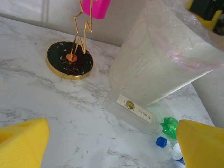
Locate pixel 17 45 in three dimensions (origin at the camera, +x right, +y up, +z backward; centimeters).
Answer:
(-29.0, 11.7, -41.9)

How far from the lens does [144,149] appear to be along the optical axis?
41.0cm

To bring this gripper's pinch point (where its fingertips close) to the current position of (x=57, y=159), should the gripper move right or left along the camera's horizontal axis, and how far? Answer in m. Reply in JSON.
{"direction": "left", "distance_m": 0.121}

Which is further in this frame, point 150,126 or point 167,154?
point 167,154

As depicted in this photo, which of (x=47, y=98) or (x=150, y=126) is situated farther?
(x=150, y=126)

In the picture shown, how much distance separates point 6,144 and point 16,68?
39.0 centimetres

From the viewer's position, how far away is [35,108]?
0.344 meters

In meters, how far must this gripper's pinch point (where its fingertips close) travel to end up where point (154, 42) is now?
0.249

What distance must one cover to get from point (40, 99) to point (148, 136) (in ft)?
1.138

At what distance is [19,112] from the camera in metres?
0.323

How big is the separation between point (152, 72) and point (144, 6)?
152 mm

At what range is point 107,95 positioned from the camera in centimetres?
44.9

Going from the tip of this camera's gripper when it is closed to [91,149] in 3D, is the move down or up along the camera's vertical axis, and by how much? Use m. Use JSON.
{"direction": "down", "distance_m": 0.139}

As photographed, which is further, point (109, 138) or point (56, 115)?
point (109, 138)

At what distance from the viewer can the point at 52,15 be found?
49.3 cm

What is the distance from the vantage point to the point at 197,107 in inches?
25.71

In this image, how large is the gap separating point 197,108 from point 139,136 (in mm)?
394

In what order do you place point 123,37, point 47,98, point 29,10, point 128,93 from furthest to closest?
1. point 123,37
2. point 29,10
3. point 128,93
4. point 47,98

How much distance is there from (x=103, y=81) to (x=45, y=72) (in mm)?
191

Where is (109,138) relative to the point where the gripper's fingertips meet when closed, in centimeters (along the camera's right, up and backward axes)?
(-0.6, -12.6, -28.9)

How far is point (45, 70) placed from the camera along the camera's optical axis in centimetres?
41.2

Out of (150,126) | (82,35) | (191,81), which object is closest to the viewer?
(191,81)

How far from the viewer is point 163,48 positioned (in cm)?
28.7

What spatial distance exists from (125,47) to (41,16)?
34.3 centimetres

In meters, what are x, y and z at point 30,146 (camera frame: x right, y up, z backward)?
(-0.046, -0.035, -0.076)

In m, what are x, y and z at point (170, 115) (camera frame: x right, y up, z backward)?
(0.232, -0.129, -0.539)

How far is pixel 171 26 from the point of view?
0.838 feet
